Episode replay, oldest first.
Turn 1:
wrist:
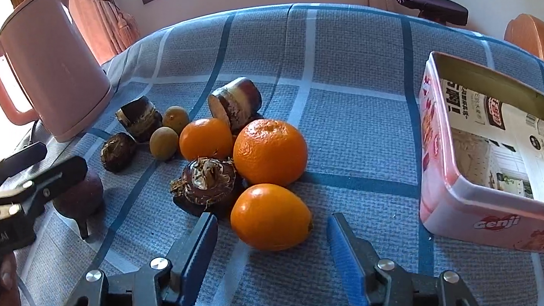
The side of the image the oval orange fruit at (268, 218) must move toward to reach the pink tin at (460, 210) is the right.
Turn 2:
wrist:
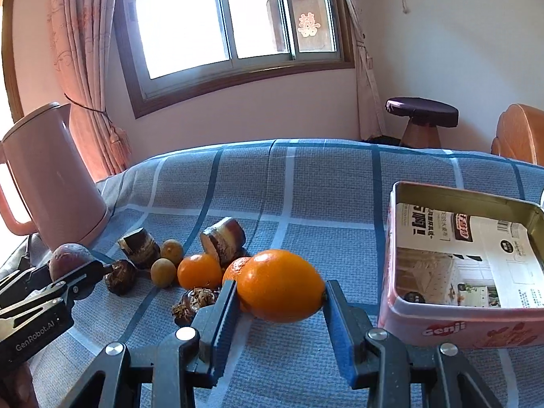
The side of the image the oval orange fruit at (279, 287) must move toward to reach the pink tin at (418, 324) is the right.
